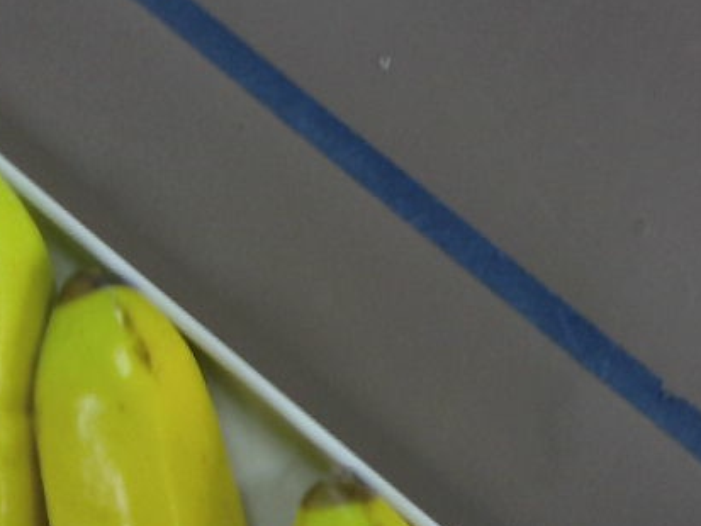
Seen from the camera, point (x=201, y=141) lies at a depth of 20.5 cm.
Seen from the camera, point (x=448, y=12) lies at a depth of 20.6 cm.
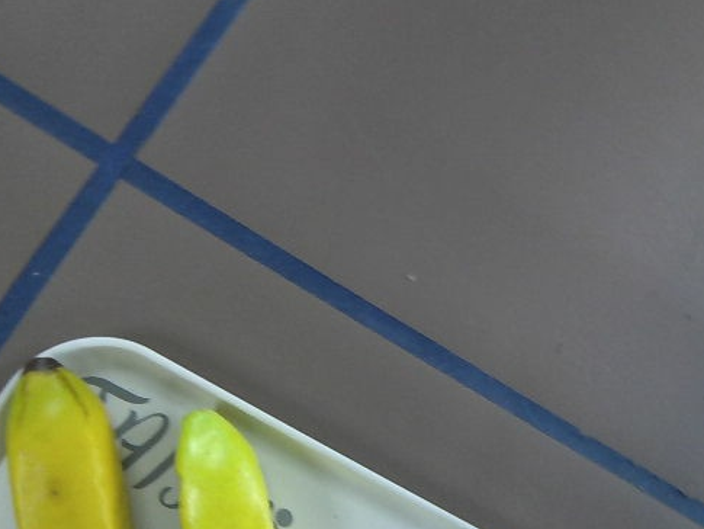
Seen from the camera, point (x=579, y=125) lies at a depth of 32.0 cm.
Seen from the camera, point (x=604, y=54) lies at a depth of 32.7 cm.
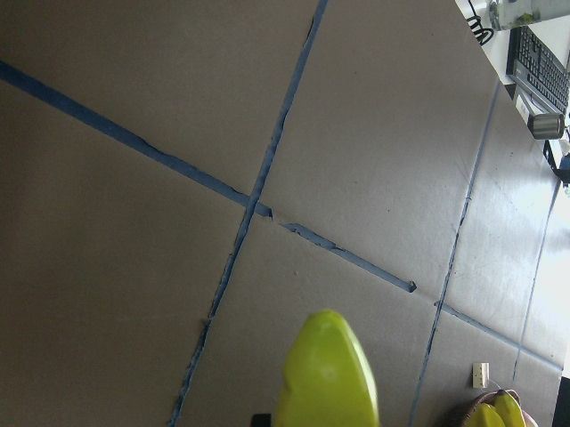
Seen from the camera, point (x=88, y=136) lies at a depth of 27.6 cm.
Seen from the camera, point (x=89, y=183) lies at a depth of 27.9 cm.
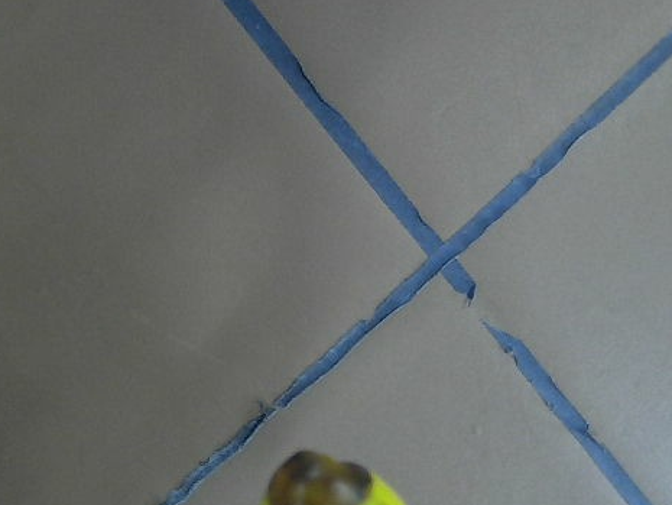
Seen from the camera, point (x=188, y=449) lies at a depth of 30.6 cm.
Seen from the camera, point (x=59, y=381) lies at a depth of 28.7 cm.
